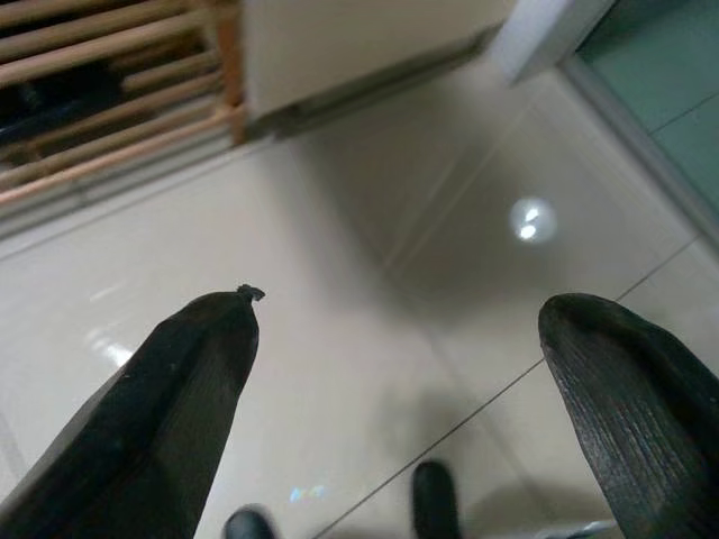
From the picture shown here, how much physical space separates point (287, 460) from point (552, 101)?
2.625 ft

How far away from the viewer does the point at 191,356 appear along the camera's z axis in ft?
0.225

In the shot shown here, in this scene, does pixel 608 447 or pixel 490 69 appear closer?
pixel 608 447

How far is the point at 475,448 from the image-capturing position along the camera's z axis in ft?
2.229

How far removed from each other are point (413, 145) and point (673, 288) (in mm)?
541

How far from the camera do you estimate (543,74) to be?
35.48 inches

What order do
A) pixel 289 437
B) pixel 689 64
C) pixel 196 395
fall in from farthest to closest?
pixel 689 64
pixel 289 437
pixel 196 395

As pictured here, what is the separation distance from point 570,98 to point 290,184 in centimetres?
57.5

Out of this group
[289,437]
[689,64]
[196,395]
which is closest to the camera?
[196,395]

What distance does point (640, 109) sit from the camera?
3.071 feet

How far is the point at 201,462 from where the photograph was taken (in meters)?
0.071

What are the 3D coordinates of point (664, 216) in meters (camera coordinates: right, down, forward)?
(0.573, -0.102, 0.865)

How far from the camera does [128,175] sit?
0.716 meters

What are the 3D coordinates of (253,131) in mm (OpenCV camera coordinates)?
(-189, -240, 797)

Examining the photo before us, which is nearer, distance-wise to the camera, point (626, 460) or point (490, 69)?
point (626, 460)

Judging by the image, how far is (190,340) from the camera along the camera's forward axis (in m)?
0.071

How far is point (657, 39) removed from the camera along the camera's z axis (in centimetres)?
87.7

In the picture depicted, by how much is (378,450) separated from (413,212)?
401 millimetres

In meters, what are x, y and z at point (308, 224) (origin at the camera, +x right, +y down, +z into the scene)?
(-0.093, -0.079, 0.790)

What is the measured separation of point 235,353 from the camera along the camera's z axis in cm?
8.4

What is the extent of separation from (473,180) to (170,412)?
824 mm

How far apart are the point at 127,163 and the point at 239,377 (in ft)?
2.432
